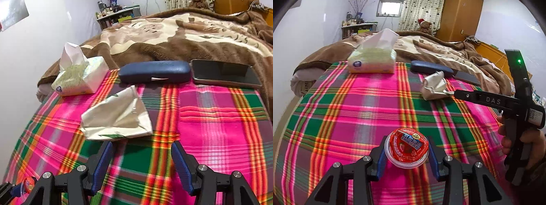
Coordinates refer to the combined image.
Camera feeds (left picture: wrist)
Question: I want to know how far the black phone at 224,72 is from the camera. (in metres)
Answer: Estimated at 0.195 metres.

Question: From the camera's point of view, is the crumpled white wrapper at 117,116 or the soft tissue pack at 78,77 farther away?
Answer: The soft tissue pack, I'd say.

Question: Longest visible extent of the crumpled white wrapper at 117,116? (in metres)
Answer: It's about 0.093 metres long.

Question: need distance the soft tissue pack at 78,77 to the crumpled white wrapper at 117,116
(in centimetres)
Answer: Roughly 14.7 centimetres.

